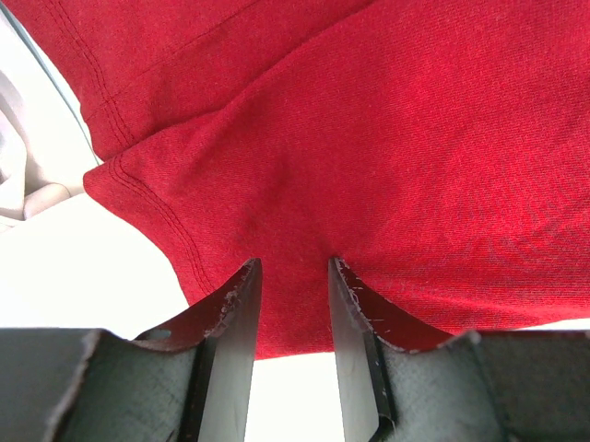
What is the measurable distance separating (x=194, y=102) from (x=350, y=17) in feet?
0.22

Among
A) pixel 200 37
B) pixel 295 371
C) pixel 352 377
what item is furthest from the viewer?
pixel 295 371

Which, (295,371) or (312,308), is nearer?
(312,308)

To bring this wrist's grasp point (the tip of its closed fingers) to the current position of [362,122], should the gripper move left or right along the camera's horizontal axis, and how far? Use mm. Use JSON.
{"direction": "right", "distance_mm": 24}

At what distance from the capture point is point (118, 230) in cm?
20.0

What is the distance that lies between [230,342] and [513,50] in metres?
0.11

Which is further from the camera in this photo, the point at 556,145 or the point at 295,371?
the point at 295,371

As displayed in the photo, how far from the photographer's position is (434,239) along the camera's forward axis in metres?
0.13

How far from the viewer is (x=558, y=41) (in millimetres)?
92

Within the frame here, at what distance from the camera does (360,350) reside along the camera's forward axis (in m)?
0.08

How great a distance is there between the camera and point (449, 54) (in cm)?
10.1

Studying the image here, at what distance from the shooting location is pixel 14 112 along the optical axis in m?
0.17

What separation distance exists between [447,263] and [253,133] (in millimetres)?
88

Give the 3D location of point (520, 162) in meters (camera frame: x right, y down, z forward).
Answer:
(0.069, -0.018, 0.109)

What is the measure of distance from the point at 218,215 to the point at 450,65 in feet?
0.36

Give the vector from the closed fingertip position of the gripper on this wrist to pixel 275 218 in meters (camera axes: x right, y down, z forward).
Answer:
(-0.008, -0.019, 0.006)

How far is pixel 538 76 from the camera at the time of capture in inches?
3.84

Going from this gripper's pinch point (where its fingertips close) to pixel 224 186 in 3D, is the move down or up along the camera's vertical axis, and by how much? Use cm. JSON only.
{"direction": "up", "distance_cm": 3.3}

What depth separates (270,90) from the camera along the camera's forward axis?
0.413 ft

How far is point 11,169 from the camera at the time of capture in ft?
0.55

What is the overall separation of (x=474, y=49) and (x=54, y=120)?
7.21 inches

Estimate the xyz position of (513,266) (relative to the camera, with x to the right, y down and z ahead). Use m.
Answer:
(0.075, 0.016, 0.122)

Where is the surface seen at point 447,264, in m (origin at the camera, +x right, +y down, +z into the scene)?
(0.056, 0.016, 0.131)

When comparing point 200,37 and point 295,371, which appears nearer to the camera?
point 200,37

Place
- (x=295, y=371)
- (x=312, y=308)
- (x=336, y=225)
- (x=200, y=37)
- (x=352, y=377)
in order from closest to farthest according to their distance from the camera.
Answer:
1. (x=352, y=377)
2. (x=200, y=37)
3. (x=336, y=225)
4. (x=312, y=308)
5. (x=295, y=371)

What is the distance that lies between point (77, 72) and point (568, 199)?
193mm

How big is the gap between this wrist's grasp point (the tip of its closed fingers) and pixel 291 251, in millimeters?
10
